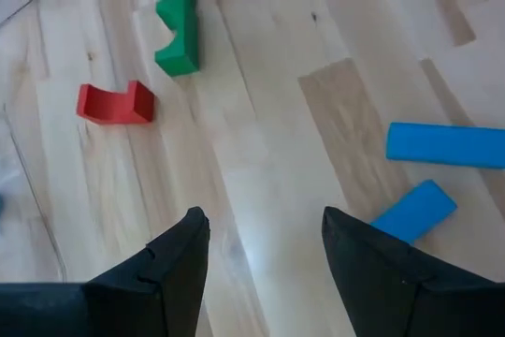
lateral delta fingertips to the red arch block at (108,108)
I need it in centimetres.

13.3 cm left

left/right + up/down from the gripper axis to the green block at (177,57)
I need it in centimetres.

6.3 cm left and 5.9 cm up

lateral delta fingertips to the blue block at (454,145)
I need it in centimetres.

13.6 cm right

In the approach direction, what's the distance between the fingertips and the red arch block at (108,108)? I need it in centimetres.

19.3 cm

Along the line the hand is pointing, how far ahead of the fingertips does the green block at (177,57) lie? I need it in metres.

0.179 m

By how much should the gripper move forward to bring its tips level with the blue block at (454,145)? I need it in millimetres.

100 mm

